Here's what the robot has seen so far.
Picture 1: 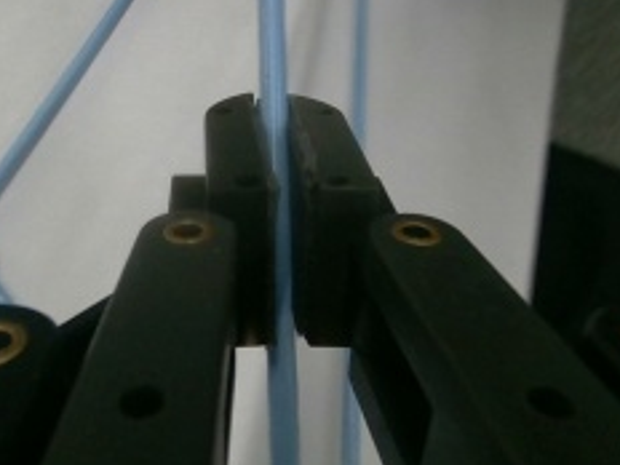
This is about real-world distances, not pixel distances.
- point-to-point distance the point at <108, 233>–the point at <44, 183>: 0.030 m.
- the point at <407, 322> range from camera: 0.071 m.
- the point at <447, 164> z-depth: 0.241 m.
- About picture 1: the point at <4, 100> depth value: 0.203 m.
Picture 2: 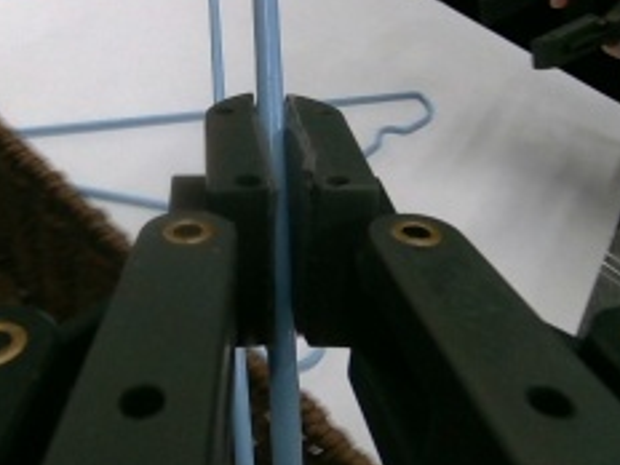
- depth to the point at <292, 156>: 0.101 m.
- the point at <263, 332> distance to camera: 0.094 m.
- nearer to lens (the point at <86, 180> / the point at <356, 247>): The point at <356, 247>.
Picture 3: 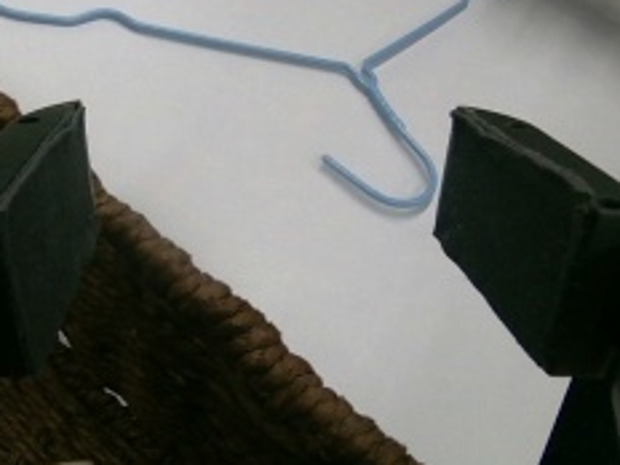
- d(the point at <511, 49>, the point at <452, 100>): 0.084 m.
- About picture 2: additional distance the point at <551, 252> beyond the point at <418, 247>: 0.376 m.
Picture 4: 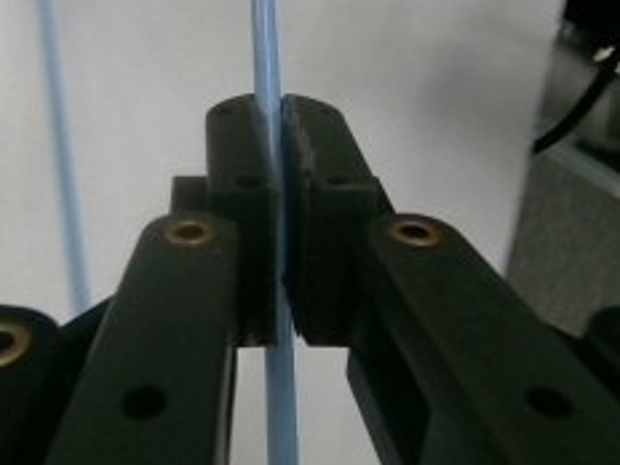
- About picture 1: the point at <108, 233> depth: 0.198 m.
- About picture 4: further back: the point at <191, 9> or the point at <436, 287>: The point at <191, 9>.
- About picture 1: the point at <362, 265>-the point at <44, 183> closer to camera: The point at <362, 265>.
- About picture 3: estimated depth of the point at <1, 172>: 0.078 m.
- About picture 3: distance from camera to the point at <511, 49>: 0.414 m.
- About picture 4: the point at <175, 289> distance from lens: 0.068 m.
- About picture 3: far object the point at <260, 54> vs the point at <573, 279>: The point at <260, 54>.
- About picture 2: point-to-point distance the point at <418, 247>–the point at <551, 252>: 0.410 m.
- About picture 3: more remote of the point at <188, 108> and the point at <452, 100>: The point at <452, 100>.
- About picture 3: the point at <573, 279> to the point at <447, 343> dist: 0.193 m.
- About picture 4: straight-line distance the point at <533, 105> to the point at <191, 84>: 0.208 m.
